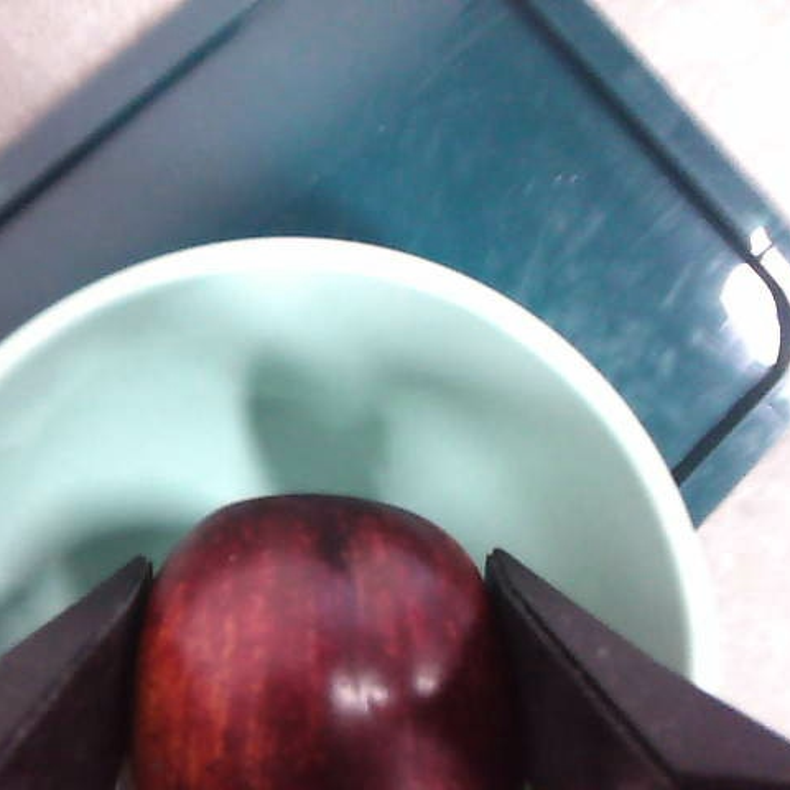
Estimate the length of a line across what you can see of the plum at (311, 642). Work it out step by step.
Real size ≈ 4.7 cm
Endpoints: (140, 642), (494, 642)
Size in pixels = 494 - 140 = 354 px
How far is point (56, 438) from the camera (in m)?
0.13
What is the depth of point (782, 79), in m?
0.19
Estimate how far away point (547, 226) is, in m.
0.18
